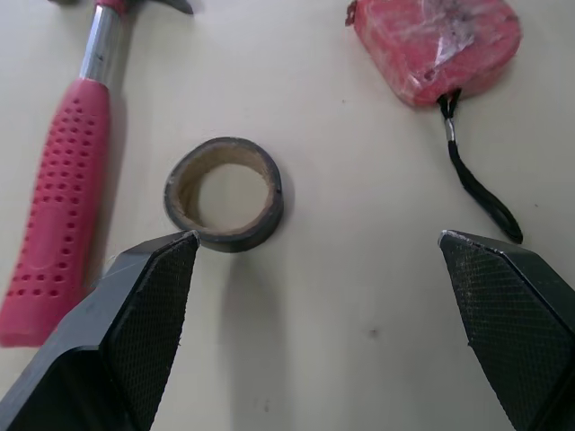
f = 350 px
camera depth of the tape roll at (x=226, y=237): 118 mm
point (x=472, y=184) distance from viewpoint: 128 mm
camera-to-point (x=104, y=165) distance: 133 mm
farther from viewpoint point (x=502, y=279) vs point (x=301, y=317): point (x=301, y=317)
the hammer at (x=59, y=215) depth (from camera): 117 mm
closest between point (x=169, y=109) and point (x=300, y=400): point (x=300, y=400)
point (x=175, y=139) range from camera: 143 mm
